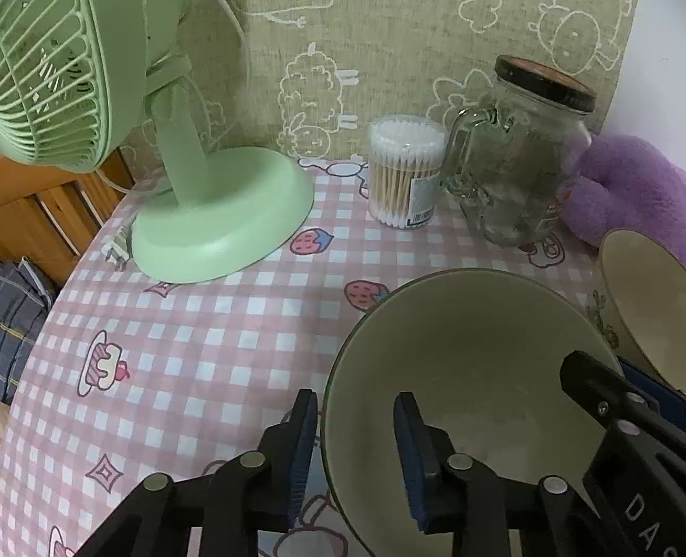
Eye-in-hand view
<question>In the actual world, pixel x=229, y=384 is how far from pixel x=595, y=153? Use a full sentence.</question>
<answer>In the real scene, pixel x=229, y=384 and pixel x=595, y=153 are separated by 13.4 inches, point to point.</answer>
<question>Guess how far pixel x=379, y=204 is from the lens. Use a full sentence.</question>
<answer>From the lens, pixel x=379, y=204 is about 9.6 inches away.</answer>
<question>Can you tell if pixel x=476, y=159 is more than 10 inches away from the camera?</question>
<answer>no</answer>
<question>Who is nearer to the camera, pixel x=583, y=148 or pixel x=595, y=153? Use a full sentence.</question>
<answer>Of pixel x=595, y=153 and pixel x=583, y=148, the one nearer the lens is pixel x=583, y=148.</answer>
